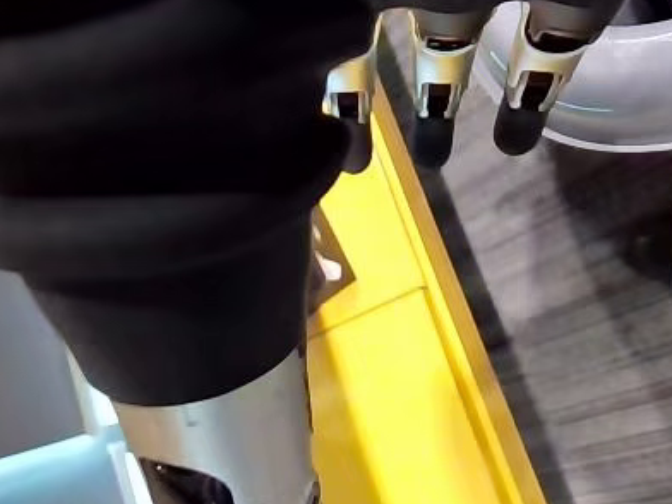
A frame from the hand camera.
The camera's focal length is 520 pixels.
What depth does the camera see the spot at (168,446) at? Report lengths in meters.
0.075 meters
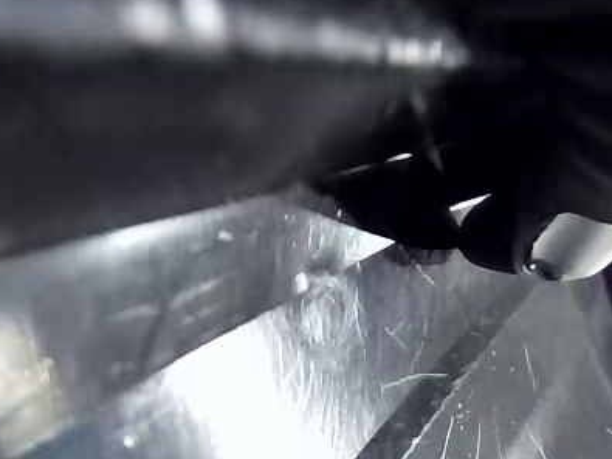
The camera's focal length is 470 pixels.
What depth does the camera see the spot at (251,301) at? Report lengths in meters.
0.100 meters
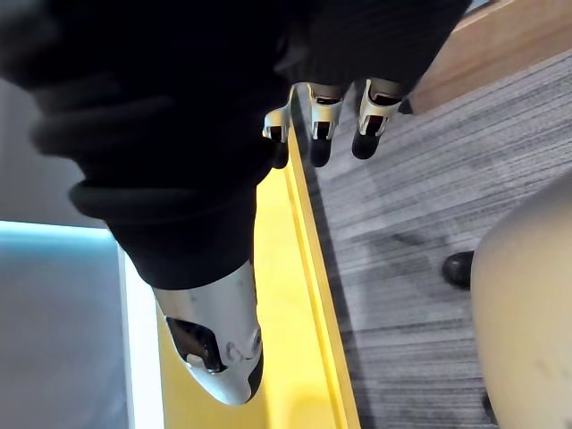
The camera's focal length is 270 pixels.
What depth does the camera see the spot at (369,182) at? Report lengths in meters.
0.634 meters
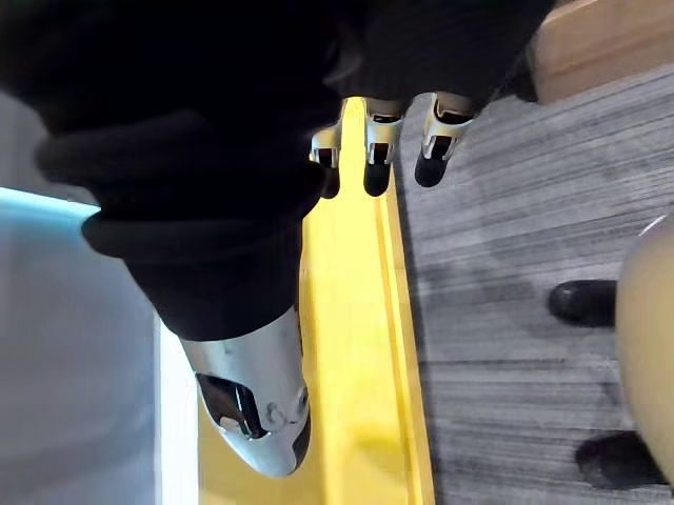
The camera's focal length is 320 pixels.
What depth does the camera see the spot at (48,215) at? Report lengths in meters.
0.779 meters
